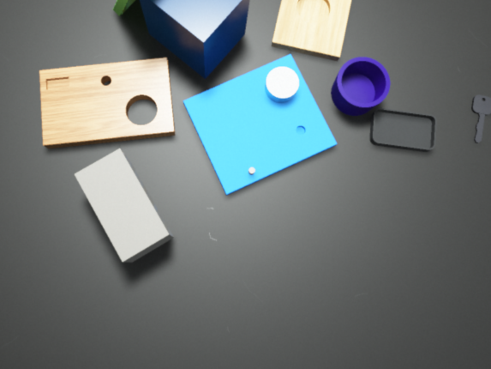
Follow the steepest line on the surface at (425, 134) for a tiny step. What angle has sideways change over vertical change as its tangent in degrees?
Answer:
~90°.
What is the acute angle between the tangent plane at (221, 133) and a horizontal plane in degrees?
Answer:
~0°.
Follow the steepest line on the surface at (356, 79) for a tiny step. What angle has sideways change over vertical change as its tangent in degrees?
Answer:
~90°.
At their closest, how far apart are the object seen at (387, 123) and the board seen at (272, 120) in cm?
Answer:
~3.7cm.
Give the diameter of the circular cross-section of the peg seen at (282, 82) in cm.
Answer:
~3.3cm.
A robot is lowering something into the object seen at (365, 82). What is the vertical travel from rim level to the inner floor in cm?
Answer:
~3.0cm.
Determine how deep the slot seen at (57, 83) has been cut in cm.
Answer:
~0.5cm.
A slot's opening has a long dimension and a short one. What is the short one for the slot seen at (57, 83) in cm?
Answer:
~1.2cm.
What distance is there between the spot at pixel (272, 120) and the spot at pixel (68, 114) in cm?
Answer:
~20.9cm.
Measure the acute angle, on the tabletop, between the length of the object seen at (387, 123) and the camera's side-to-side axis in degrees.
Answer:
~7°.
